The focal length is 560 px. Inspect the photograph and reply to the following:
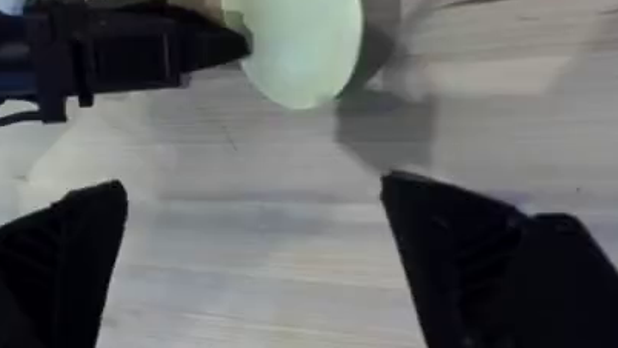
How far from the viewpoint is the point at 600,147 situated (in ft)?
1.07

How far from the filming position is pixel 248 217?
0.40 m

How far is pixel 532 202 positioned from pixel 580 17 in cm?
10.5

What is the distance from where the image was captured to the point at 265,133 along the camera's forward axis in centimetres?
38.3

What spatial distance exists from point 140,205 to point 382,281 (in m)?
0.19

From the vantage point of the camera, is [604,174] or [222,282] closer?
[604,174]

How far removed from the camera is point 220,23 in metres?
0.37

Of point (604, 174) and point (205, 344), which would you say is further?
point (205, 344)

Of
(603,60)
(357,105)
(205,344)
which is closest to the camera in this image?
(603,60)

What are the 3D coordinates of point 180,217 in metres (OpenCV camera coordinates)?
(-0.098, 0.033, 0.421)

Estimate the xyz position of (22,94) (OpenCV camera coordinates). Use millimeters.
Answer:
(-163, -45, 304)

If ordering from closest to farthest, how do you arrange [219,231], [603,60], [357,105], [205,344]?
[603,60] → [357,105] → [219,231] → [205,344]

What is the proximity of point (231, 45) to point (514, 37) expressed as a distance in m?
0.16

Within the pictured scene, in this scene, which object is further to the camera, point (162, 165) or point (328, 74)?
point (162, 165)

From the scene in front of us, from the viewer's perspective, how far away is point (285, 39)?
34.0 centimetres

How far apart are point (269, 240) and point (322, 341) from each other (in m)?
0.08

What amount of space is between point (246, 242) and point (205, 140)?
0.08 m

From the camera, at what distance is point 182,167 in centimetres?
41.0

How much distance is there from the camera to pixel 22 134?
0.45 meters

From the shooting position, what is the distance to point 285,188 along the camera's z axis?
1.275 feet

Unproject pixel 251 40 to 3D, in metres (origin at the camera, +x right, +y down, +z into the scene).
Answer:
(-0.037, -0.086, 0.357)

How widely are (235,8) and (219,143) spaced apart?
0.315 feet

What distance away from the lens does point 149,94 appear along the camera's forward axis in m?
0.40
